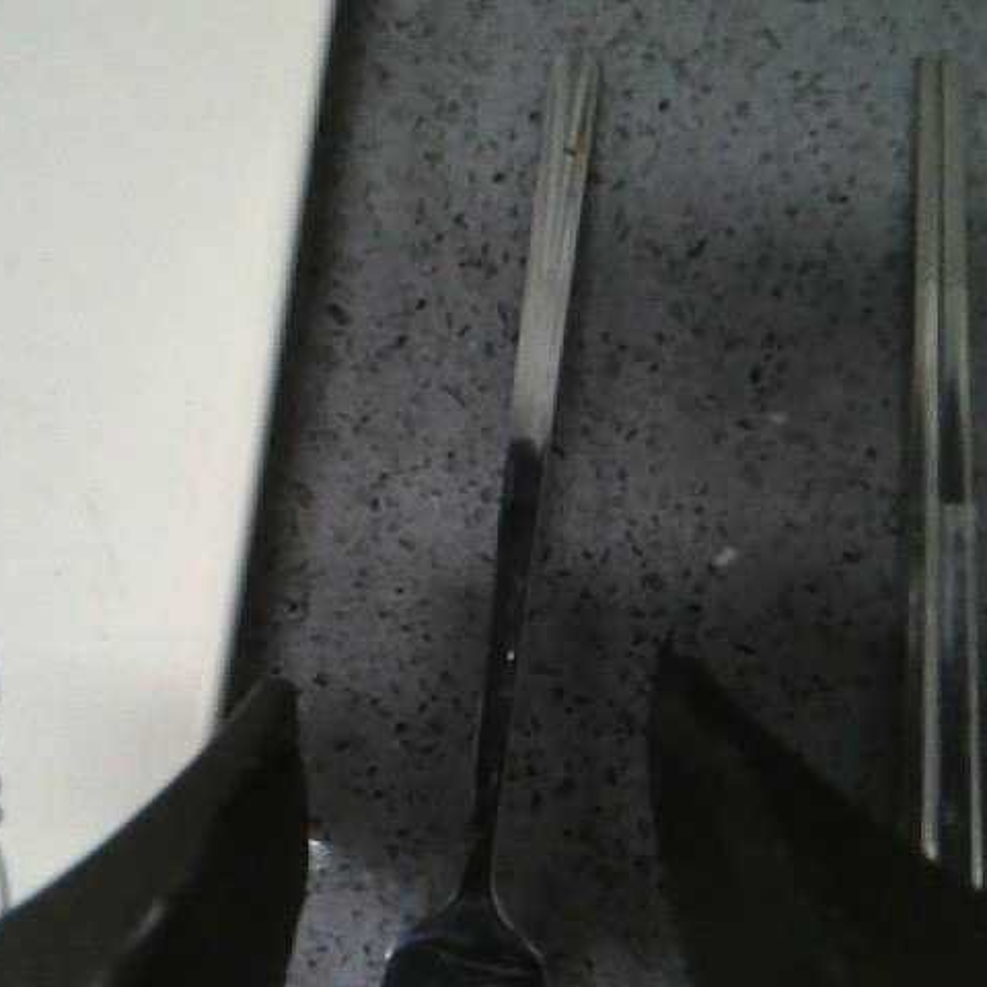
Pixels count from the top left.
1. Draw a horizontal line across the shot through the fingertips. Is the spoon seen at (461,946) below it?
Yes.
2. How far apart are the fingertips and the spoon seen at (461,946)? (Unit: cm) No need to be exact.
5cm in a straight line.
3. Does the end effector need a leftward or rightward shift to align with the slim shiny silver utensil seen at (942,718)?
Right, as far as I can tell.
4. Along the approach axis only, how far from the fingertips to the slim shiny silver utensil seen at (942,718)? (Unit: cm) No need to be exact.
4cm.
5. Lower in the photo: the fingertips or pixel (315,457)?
The fingertips are lower in the photo.
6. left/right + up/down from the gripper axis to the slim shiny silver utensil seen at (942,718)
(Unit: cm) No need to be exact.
Move 7cm to the right and 2cm down.
